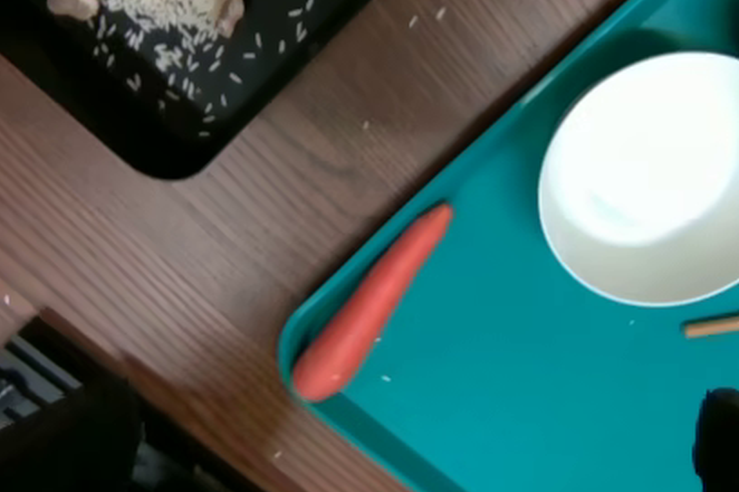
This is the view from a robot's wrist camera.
Input: Scanning the image from left to right, would you reach the orange carrot after or before the gripper?
Output: before
Input: If this image is rotated 90 degrees clockwise, would the orange carrot end up below or above the gripper?
Output: above
